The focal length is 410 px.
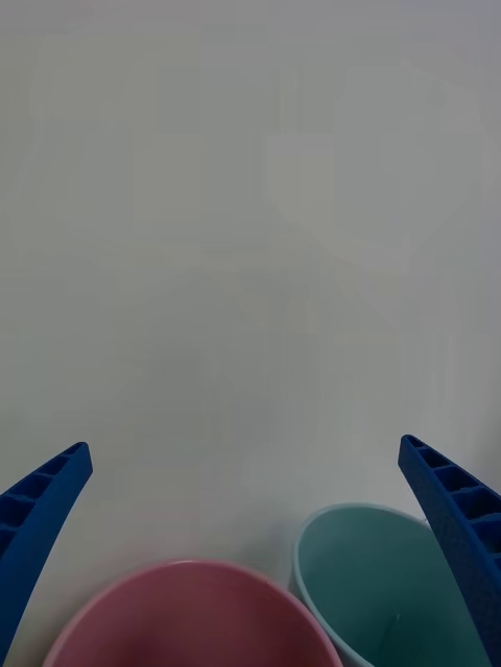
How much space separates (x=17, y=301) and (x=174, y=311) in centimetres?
8.9

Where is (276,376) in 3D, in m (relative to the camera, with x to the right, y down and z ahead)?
(0.021, 0.032, 0.319)

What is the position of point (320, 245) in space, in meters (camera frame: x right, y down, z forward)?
(0.057, -0.072, 0.325)

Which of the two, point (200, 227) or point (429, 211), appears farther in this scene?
point (429, 211)

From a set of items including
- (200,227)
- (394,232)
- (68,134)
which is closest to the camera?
(68,134)

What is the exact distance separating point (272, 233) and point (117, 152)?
11.8 centimetres

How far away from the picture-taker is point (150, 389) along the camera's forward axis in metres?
0.26

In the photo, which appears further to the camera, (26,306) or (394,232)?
(394,232)

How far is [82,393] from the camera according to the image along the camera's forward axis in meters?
0.24

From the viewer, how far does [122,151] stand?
0.23m

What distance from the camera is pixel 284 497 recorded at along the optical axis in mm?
370

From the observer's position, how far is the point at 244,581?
28.3 centimetres

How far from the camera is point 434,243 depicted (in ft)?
1.35

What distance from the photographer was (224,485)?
0.32m

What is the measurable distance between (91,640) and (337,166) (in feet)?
1.20

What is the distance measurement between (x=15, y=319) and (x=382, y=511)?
33.6 cm

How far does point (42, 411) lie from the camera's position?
226mm
